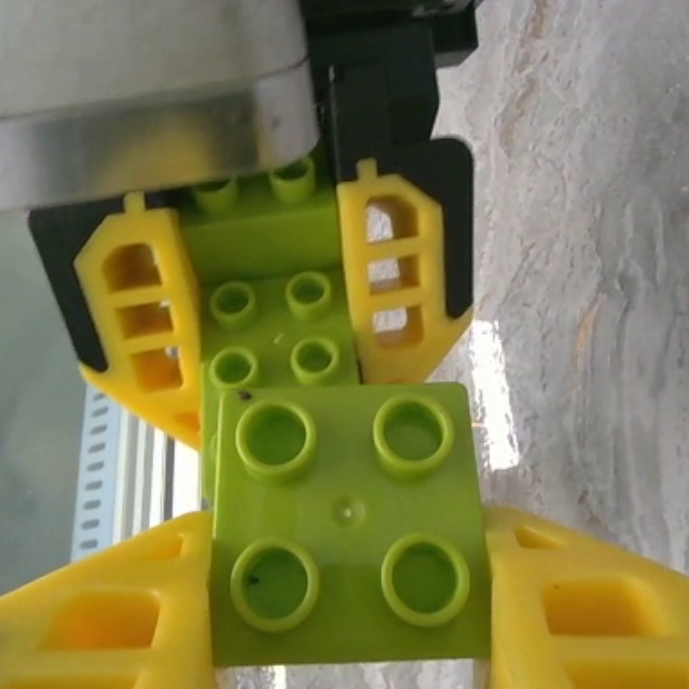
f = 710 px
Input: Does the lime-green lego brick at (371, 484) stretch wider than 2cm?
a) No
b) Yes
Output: b
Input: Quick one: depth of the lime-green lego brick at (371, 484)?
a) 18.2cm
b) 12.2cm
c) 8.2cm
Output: c
